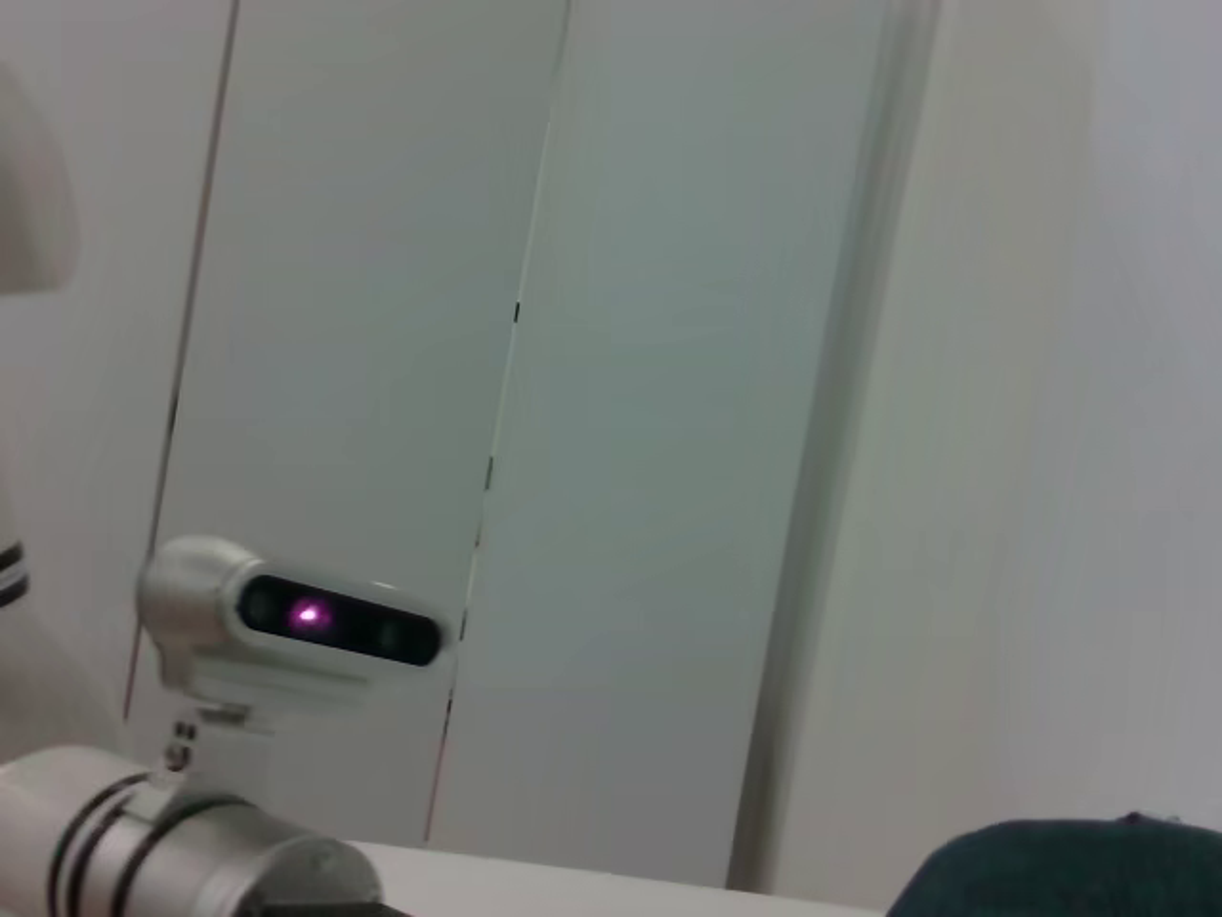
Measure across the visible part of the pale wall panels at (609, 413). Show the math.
Real size ≈ 32.4 cm
Edge pixels: (506, 395), (802, 447)
Size in pixels = √((802 − 506)² + (447 − 395)²) = 301 px
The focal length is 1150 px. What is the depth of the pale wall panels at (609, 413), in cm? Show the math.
Depth = focal length × real size / size in pixels = 1150 × 32.4 / 301 = 123.8 cm
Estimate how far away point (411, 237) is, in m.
1.220
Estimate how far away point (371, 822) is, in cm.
128.4
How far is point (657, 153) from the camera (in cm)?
121.9
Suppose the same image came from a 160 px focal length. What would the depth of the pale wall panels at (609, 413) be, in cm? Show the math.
Depth = focal length × real size / size in pixels = 160 × 32.4 / 301 = 17.2 cm
